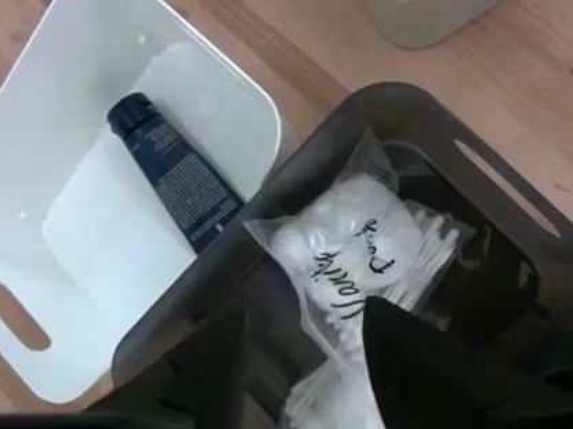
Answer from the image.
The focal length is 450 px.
The lateral move that lines the hand up with the white packets at pixel <365, 262> is 2.9 cm right.
Measured from the camera, the white packets at pixel <365, 262> is 19.1 cm away.
